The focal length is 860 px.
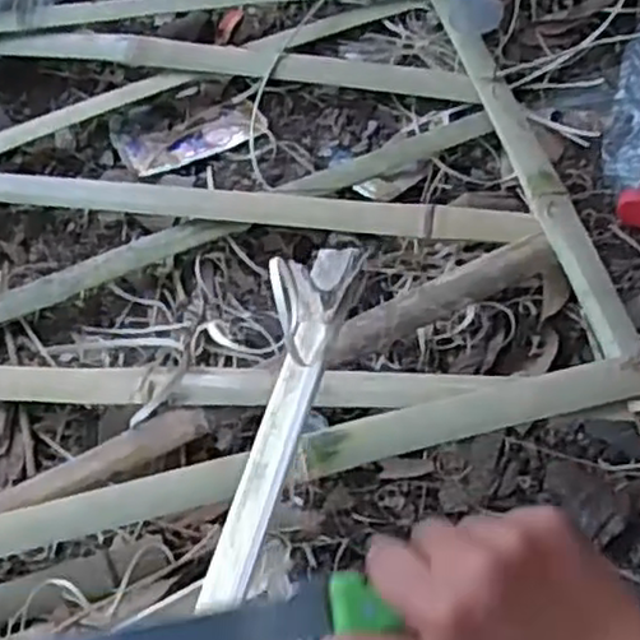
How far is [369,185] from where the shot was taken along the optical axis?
0.722 metres

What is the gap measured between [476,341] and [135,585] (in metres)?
0.302

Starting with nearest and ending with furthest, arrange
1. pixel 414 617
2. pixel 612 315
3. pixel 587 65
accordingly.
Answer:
pixel 414 617 < pixel 612 315 < pixel 587 65

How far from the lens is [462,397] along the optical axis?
0.568 metres

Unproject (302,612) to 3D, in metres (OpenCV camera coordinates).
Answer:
(-0.007, 0.119, 0.357)

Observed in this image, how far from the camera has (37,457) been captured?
64.5 centimetres

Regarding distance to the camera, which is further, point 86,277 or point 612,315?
point 86,277

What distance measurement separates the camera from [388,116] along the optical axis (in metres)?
0.773

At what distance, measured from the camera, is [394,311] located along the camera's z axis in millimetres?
633

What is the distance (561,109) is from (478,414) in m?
0.335

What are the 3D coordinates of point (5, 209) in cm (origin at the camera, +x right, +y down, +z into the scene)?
(-27.3, -9.6, 74.5)

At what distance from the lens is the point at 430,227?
0.663m

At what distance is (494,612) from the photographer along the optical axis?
33.4 centimetres

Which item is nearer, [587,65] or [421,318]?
[421,318]

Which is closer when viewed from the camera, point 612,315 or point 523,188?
point 612,315

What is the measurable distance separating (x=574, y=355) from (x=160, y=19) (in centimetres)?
53.6

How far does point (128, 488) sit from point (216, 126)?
0.353m

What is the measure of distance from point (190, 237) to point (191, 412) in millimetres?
167

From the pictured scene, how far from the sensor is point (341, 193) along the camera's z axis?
72.2 cm

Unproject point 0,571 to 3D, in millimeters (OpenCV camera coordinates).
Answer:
(-220, 173, 604)

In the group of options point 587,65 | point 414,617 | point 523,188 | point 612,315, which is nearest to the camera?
point 414,617

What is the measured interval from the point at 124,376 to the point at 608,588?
1.272ft

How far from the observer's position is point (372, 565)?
36.8cm
